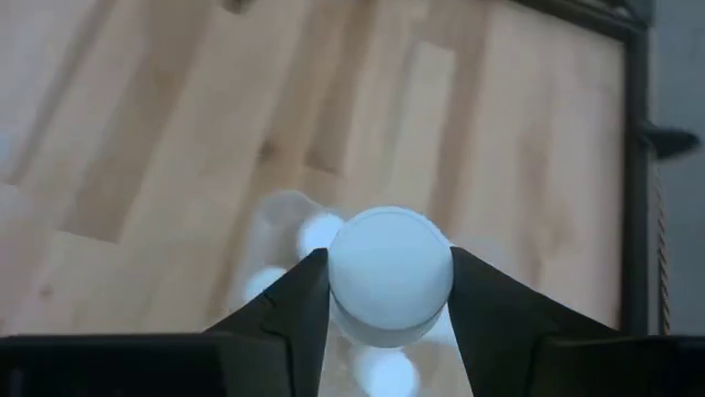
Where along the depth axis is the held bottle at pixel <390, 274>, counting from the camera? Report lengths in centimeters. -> 9.5 cm
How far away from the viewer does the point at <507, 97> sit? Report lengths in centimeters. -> 41.3 cm
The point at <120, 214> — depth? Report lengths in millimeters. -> 306 mm
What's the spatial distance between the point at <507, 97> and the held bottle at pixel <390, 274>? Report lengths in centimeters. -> 38.6 cm
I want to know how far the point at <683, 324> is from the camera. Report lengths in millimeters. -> 379 mm
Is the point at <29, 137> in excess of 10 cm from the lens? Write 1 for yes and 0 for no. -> 1
